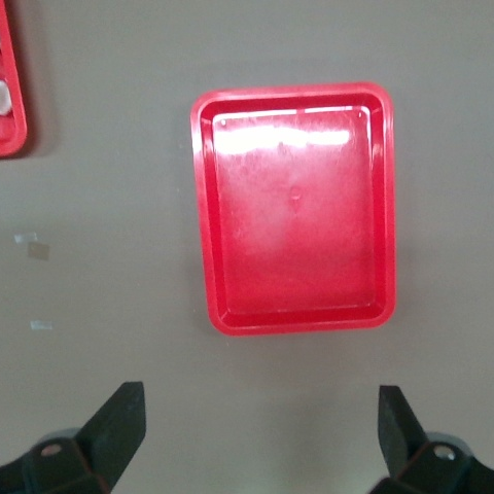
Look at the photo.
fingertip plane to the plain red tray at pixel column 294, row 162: 409 millimeters
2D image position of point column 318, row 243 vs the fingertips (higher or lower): Higher
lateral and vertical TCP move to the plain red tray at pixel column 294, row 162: Right by 19 millimeters, then up by 134 millimeters
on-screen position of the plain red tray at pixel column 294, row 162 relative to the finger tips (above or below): Above
